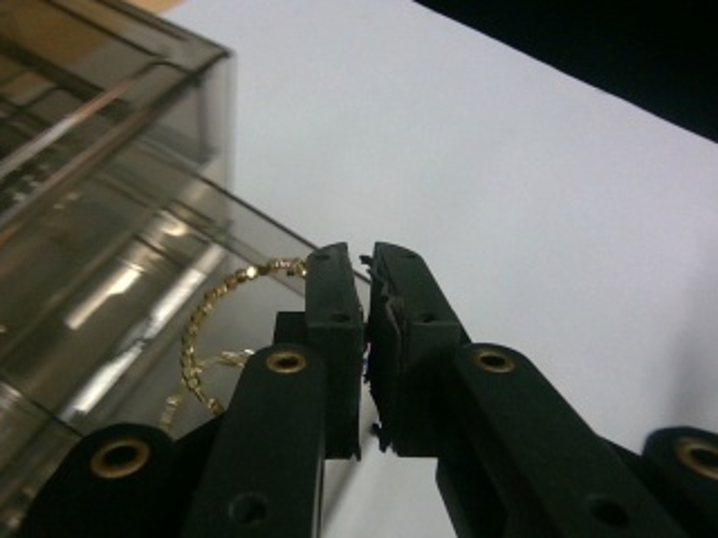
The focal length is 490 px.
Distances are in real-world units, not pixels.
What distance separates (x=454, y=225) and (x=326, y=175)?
6.8 centimetres

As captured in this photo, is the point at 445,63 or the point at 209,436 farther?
the point at 445,63

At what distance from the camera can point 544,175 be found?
11.00 inches

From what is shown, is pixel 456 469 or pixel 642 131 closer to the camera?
pixel 456 469

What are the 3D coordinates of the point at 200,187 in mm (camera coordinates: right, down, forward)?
(-46, -24, 137)

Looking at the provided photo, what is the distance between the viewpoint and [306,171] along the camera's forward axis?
24.3cm

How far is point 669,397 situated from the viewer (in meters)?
0.219

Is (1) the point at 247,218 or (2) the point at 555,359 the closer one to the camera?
(1) the point at 247,218

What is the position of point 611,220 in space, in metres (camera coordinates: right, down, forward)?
(0.133, -0.026, 0.271)

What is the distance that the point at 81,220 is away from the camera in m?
0.098

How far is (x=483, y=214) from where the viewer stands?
0.831ft

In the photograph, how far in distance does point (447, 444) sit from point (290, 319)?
0.115 ft

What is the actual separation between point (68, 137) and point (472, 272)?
18.0 centimetres

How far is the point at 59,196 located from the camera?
87 millimetres

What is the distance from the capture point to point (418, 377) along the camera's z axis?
8.1cm

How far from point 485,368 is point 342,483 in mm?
114

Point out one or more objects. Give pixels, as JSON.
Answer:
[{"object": "thin gold chain", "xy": [194, 332]}]

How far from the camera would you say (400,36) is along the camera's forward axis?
0.325 metres
